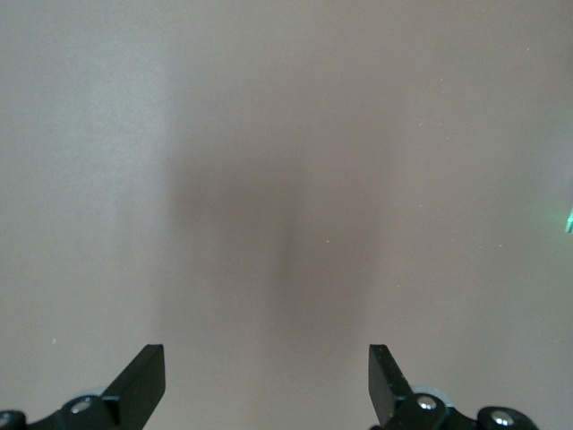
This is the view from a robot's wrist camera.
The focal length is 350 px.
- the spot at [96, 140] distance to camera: 299 mm
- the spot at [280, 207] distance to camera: 364 mm
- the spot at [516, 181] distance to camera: 461 mm
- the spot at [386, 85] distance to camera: 375 mm
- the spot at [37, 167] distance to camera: 289 mm
